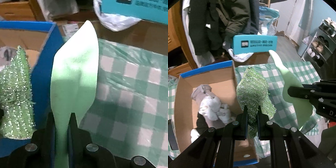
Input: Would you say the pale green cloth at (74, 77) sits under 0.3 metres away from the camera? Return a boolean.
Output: True
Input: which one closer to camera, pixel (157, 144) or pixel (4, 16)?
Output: Pixel (157, 144)
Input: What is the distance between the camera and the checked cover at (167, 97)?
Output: 0.314 metres
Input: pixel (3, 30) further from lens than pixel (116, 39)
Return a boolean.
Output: False
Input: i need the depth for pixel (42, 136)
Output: 0.090 metres
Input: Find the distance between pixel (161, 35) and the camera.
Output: 0.535 metres
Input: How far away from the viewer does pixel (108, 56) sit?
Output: 0.355 metres
